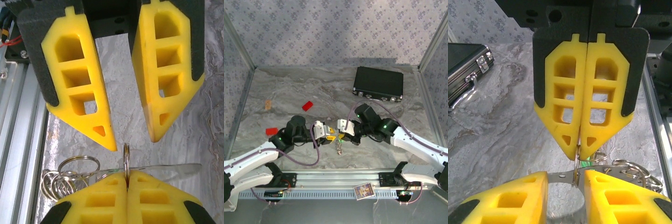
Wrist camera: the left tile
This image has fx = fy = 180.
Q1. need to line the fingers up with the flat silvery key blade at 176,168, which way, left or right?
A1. right

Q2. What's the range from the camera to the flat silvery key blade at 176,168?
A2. roughly 26.5 centimetres

